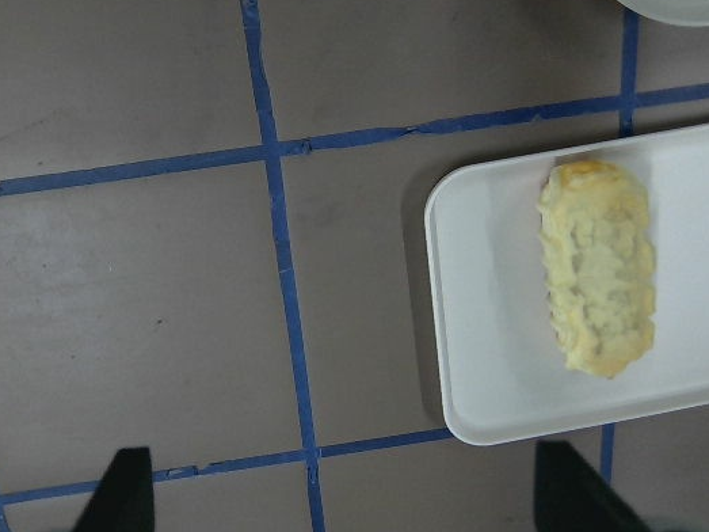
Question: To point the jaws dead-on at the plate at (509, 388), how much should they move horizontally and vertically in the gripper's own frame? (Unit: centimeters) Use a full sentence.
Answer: To center the plate at (509, 388) on the tool axis, the gripper moves 15.1 centimeters to the right and 9.3 centimeters down.

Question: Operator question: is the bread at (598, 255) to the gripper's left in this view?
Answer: No

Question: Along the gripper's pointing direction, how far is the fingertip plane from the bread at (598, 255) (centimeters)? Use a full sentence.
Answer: The bread at (598, 255) lies ahead of the gripper tips, along the gripper axis, by 24.4 centimeters.

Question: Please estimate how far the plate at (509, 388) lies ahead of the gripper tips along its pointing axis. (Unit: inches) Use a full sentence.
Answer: Only counting the approach direction, the plate at (509, 388) is forward of the fingertip plane by 12.2 inches.

